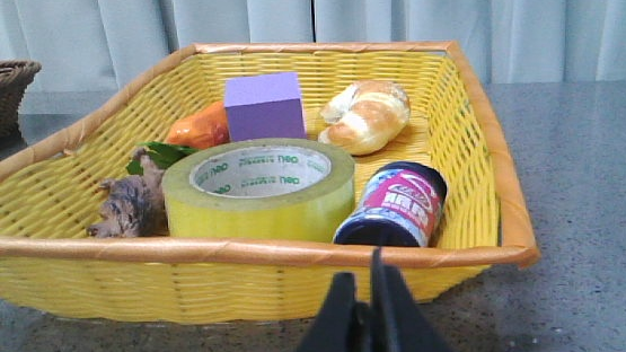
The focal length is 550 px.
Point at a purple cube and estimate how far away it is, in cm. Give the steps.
Location: (265, 105)
Edge pixels: (226, 112), (302, 104)
Apparent span = √((302 − 226)² + (112 − 104)²) = 76 px
Real span ≈ 5.9 cm
Depth = focal length × real span / apparent span = 550 × 5.9 / 76 = 42.7 cm
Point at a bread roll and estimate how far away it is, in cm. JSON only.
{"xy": [363, 116], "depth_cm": 45.6}
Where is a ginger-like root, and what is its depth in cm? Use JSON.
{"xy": [128, 205], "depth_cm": 33.3}
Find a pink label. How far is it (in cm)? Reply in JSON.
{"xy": [395, 205], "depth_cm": 28.4}
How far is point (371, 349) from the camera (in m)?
0.094
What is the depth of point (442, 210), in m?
0.331
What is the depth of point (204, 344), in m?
0.270
